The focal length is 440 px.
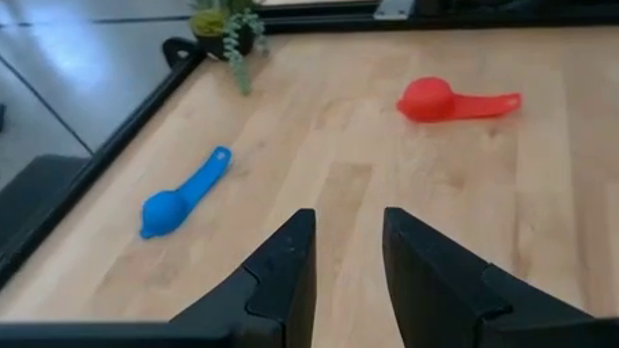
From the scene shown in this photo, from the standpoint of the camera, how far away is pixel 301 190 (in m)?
0.473

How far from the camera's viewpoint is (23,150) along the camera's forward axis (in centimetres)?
229.4

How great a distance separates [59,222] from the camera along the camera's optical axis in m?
0.522

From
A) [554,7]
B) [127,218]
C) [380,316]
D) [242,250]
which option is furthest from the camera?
[554,7]

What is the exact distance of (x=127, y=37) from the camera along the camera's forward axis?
3.030 metres

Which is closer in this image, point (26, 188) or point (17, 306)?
point (17, 306)

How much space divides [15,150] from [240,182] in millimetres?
2332

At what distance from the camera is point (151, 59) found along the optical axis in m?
2.697

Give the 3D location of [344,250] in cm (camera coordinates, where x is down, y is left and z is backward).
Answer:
(7.0, -3.2, -40.7)

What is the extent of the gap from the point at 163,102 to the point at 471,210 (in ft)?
1.540

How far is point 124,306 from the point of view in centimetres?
42.0

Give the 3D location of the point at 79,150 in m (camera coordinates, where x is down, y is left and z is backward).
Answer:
(-0.119, 1.133, -2.168)

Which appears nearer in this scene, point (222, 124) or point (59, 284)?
point (59, 284)

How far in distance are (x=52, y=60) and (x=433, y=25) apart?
3162 mm

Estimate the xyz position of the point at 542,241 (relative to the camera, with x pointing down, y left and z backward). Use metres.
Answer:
(0.056, -0.195, -0.368)

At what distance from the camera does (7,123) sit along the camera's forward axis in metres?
2.534

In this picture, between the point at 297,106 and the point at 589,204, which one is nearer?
the point at 589,204

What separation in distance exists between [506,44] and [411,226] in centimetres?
56.8

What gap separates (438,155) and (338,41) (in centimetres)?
30.0

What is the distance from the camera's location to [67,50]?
309.6 cm

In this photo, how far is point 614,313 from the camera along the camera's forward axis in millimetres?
316

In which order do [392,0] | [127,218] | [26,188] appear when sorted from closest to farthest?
1. [127,218]
2. [392,0]
3. [26,188]

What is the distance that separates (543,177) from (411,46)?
0.287 meters
